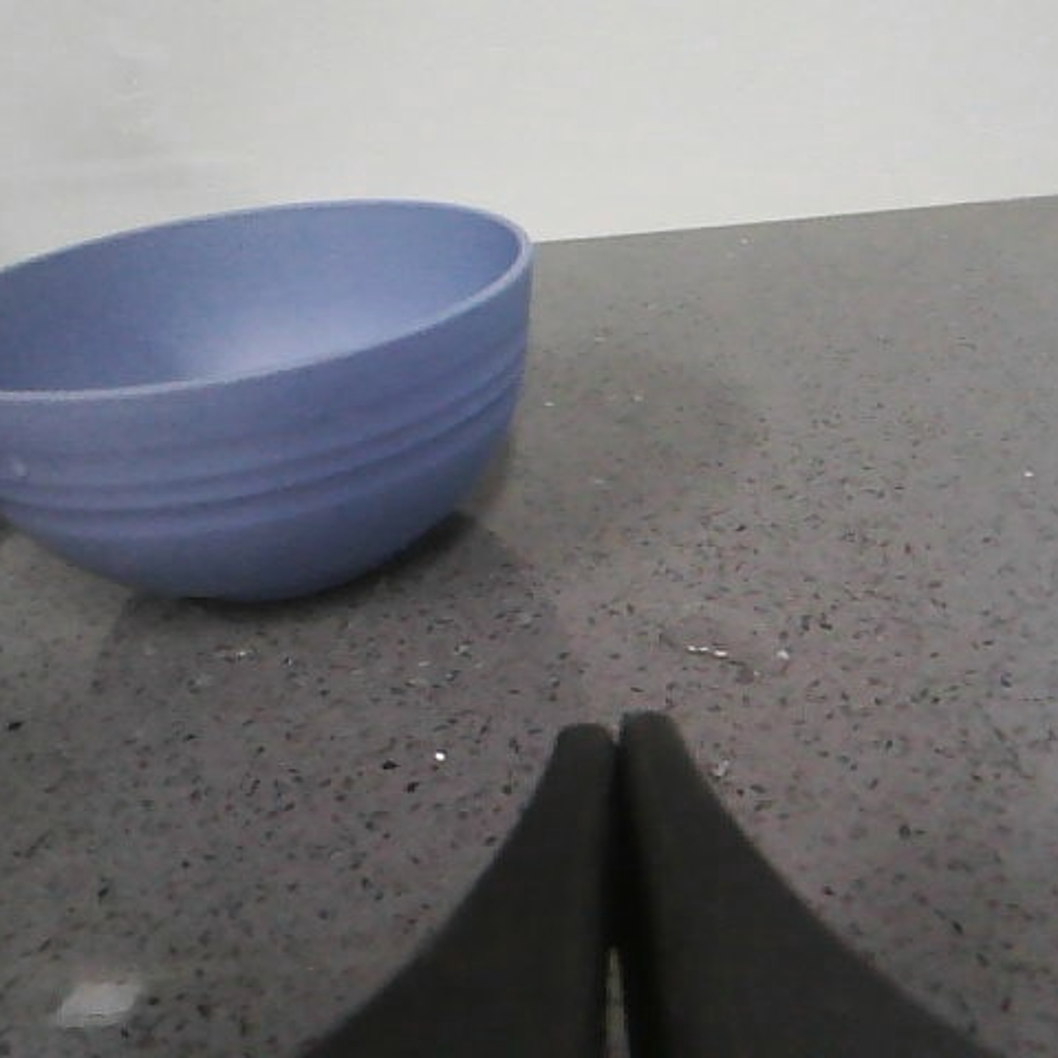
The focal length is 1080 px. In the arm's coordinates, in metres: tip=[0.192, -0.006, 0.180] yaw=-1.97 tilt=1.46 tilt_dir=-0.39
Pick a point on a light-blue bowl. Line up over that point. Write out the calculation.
Light-blue bowl: at (228, 386)
Going straight down, the gripper lands: below the picture
Offset right in the picture ≈ -0.070 m
Offset up in the picture ≈ 0.103 m
Picture right, in the arm's axes = (cos(yaw), sin(yaw)) = (cos(-1.97), sin(-1.97)) = (-0.389, -0.921)
Picture up, in the arm's axes = (-sin(yaw), cos(yaw)) = (0.921, -0.389)
Move = offset right × picture right + offset up × picture up = -0.070 × (-0.389, -0.921) + 0.103 × (0.921, -0.389) = (0.122, 0.024) m
New position = tip + move = (0.192, -0.006) + (0.122, 0.024) = (0.314, 0.018) m
Length of the move = √(0.122² + 0.024²) = 0.124 m
Lined up before the move (within 0.02 m)? 0.124 ≥ 0.02, so no
